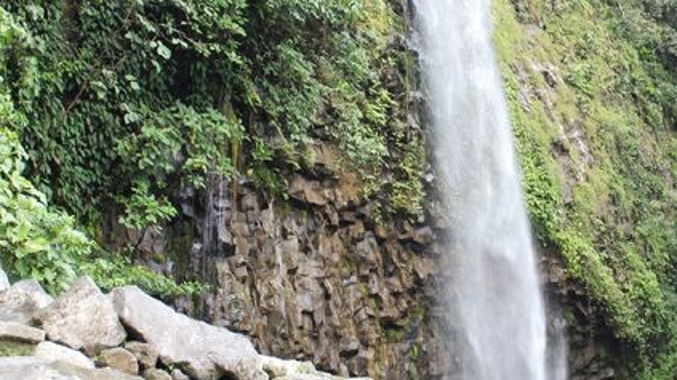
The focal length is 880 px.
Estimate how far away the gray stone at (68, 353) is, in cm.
377.9
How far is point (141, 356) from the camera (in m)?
4.275
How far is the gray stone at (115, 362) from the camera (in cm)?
409.0
